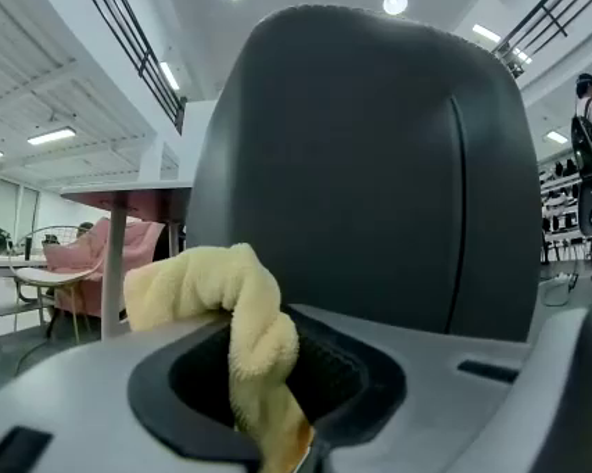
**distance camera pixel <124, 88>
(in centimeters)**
153.6 centimeters

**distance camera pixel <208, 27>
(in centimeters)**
342.6 centimeters

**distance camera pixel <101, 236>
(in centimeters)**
126.4 centimeters

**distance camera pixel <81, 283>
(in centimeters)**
81.0 centimeters

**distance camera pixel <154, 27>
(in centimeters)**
216.8 centimeters

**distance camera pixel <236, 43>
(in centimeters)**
417.9 centimeters

